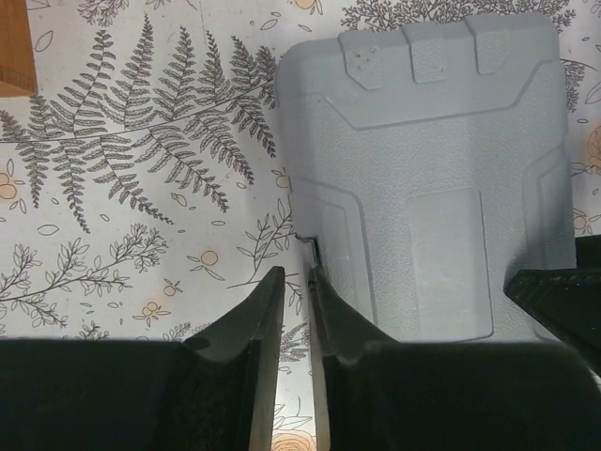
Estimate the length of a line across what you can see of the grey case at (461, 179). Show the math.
Actual size ~ 11.4 cm
Opposite edges: (291, 189), (568, 174)
Size in the image = sqrt((568 - 291)**2 + (189 - 174)**2) = 277 px
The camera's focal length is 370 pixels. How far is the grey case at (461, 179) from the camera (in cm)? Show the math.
Distance = focal length * actual size / size in the image = 370 * 11.4 / 277 = 15.2 cm
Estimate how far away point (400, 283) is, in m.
0.147
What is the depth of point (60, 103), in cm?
17.8
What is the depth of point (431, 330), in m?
0.151
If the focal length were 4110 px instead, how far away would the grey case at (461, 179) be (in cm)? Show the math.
Distance = focal length * actual size / size in the image = 4110 * 11.4 / 277 = 169.1 cm
